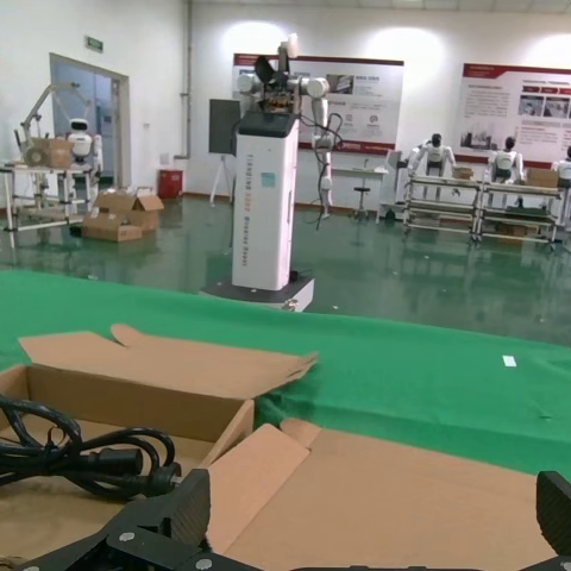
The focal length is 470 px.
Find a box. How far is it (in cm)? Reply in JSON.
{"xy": [540, 177], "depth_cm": 594.4}
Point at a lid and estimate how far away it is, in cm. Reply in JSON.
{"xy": [196, 368], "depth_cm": 56.9}
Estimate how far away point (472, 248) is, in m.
5.624
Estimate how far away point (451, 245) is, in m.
5.622
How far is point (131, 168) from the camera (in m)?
6.394
